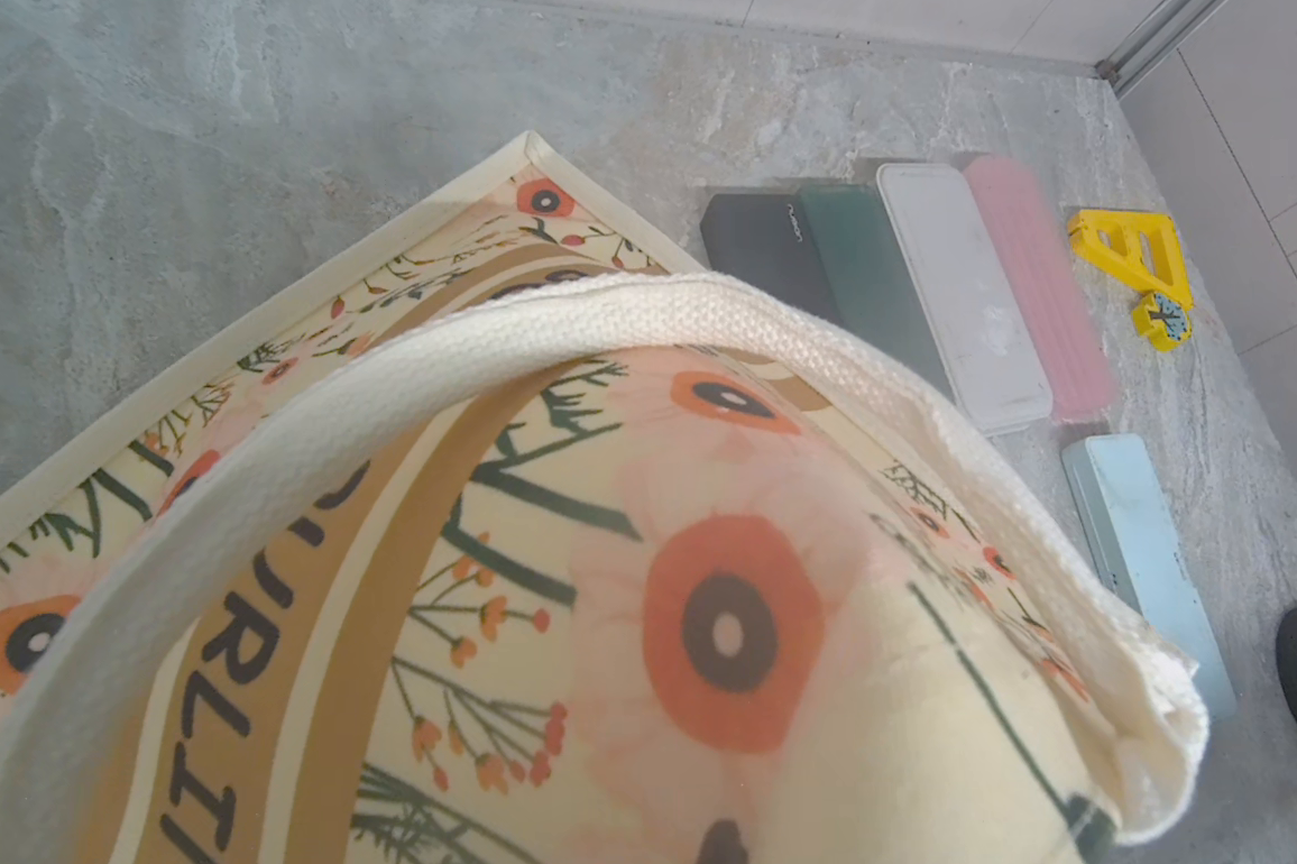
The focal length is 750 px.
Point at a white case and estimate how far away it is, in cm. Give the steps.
Pixel: (946, 245)
Endpoints: (918, 163), (1016, 429)
Size in the image = √((1016 − 918)² + (429 − 163)²) = 283 px
Actual size ≈ 20.4 cm
Depth = focal length × actual size / size in the image = 750 × 20.4 / 283 = 54.1 cm
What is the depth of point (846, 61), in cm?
62.5
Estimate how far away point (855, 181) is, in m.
0.581
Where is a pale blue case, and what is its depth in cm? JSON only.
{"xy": [1133, 543], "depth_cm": 55.6}
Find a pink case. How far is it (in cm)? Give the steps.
Pixel: (1005, 189)
Endpoints: (996, 155), (1091, 415)
Size in the image = √((1091 − 996)² + (415 − 155)²) = 277 px
Actual size ≈ 21.6 cm
Depth = focal length × actual size / size in the image = 750 × 21.6 / 277 = 58.5 cm
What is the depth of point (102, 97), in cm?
37.8
